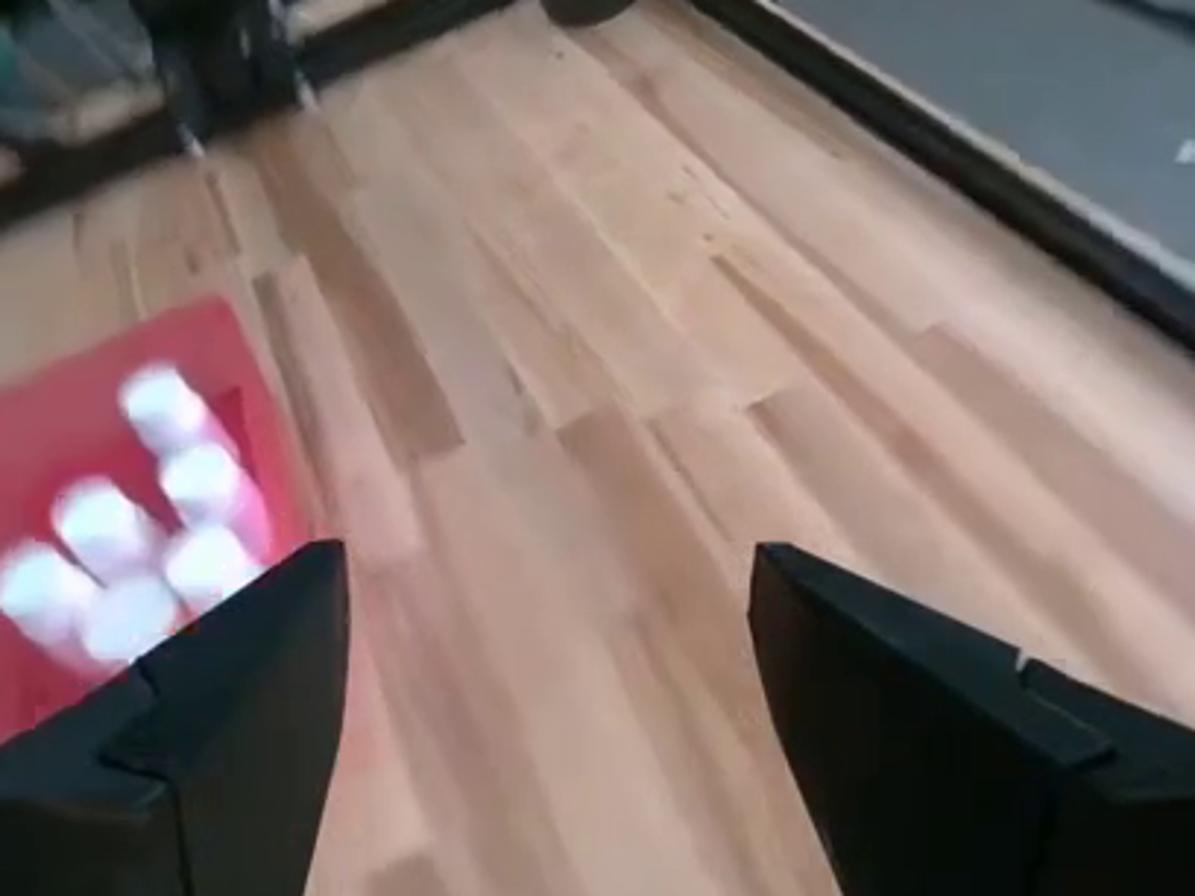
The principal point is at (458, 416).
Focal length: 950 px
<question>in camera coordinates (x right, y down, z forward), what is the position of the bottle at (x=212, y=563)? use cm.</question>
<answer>(-11.7, 6.8, 42.8)</answer>
